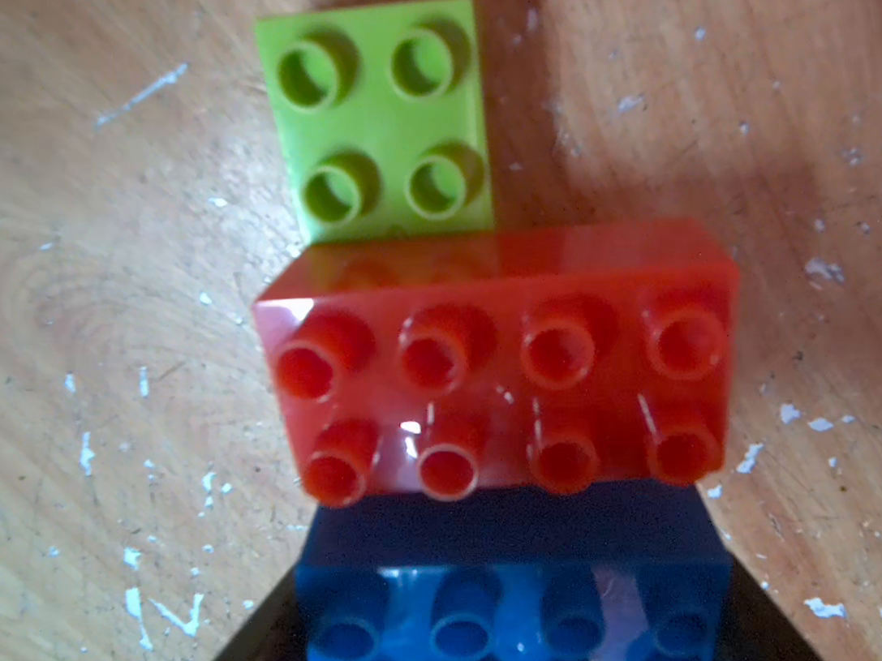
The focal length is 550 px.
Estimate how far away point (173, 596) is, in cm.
14.6
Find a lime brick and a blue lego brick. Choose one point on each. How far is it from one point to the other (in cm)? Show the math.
Lime brick: pixel (372, 74), depth ≈ 8.0 cm
Blue lego brick: pixel (578, 607), depth ≈ 7.8 cm
Offset across the image ≈ 7.8 cm
Depth offset = 8.0 − 7.8 = 0.2 cm
Distance = √(offset across the image² + depth offset²) = √(7.8² + 0.2²) = 7.8 cm
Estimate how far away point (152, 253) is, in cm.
11.1
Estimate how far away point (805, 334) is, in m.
0.116
